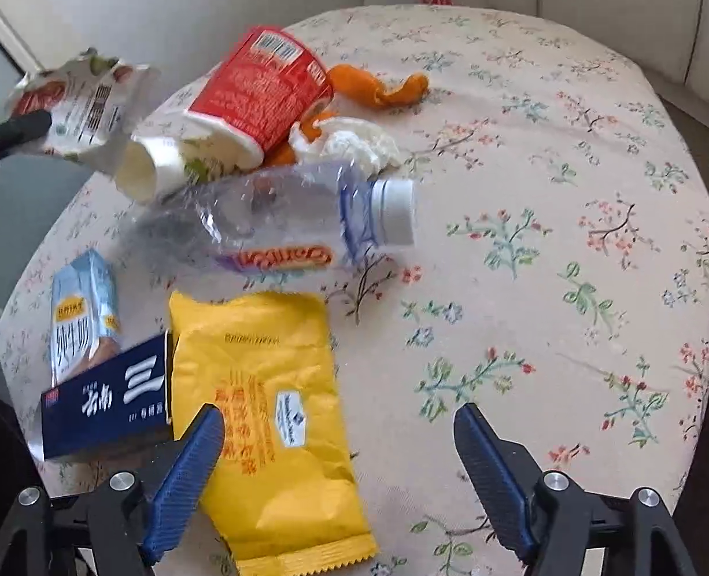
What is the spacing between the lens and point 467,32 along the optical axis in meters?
0.311

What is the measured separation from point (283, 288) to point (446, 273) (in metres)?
0.088

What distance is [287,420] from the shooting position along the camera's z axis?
14.0 centimetres

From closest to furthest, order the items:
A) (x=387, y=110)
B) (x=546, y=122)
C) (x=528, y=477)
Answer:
(x=528, y=477) < (x=546, y=122) < (x=387, y=110)

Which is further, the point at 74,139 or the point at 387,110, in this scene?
the point at 387,110

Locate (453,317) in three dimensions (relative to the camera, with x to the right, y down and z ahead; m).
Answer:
(0.047, 0.013, 0.166)

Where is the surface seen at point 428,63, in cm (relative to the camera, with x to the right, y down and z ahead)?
(7.1, -21.2, 28.3)

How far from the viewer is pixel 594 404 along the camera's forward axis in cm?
12.9

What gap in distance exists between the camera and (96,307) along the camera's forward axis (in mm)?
201

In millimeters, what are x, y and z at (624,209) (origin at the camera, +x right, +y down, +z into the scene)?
(167, -53, 171)

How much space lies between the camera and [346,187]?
0.160m

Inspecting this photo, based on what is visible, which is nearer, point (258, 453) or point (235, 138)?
point (258, 453)

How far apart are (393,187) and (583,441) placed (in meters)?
0.143

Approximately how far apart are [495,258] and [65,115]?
0.268 meters

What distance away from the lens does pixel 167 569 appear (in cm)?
12.9

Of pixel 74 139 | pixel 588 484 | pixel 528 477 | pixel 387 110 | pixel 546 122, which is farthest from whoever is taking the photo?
pixel 387 110

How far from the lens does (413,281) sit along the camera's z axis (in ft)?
0.591

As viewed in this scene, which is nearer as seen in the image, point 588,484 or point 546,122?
point 588,484

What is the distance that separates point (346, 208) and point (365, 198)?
1.0 cm

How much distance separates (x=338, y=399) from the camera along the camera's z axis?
158mm

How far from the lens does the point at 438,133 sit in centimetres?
23.0

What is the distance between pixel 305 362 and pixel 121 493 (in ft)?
0.342

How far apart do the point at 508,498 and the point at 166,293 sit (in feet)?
0.752
